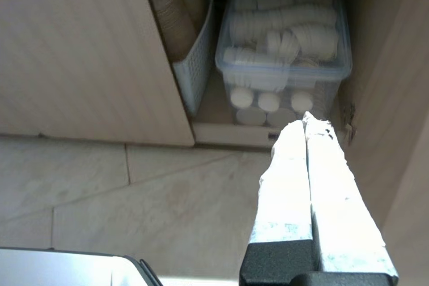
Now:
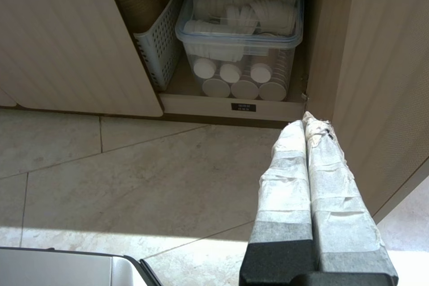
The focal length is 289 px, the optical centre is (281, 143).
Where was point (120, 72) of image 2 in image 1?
[154, 103]
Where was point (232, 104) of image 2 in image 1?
[269, 134]
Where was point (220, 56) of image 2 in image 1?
[261, 85]
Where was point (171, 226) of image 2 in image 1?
[208, 268]
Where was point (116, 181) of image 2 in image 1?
[146, 218]
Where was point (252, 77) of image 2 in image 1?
[293, 106]
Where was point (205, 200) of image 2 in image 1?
[243, 238]
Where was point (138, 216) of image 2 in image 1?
[172, 258]
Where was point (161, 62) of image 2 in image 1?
[194, 89]
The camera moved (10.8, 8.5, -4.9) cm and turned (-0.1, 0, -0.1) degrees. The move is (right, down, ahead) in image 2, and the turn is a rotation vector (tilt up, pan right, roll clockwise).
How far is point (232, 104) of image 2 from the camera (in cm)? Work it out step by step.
Same point in image 1: (269, 134)
Lens distortion: small
Without the rotation = (269, 134) rotated by (0.1, 0, 0.1) degrees = (269, 133)
Disparity in x = 269 − 232 = 37 px
Pixels from centre = 269 − 281 = -12 px
Depth = (focal length × move right − pixels from centre × move ahead) ÷ disparity = (289 × 10.8 − (-12) × (-4.9)) ÷ 37 = (3121.2 − 58.8) ÷ 37 = 3062.4 ÷ 37 = 82.8 cm
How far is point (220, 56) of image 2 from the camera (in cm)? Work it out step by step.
Same point in image 1: (261, 85)
Lens distortion: small
Without the rotation = (261, 85) rotated by (0.1, 0, 0.1) degrees = (261, 84)
Disparity in x = 261 − 220 = 41 px
Pixels from centre = 261 − 281 = -20 px
Depth = (focal length × move right − pixels from centre × move ahead) ÷ disparity = (289 × 10.8 − (-20) × (-4.9)) ÷ 41 = (3121.2 − 98) ÷ 41 = 3023.2 ÷ 41 = 73.7 cm
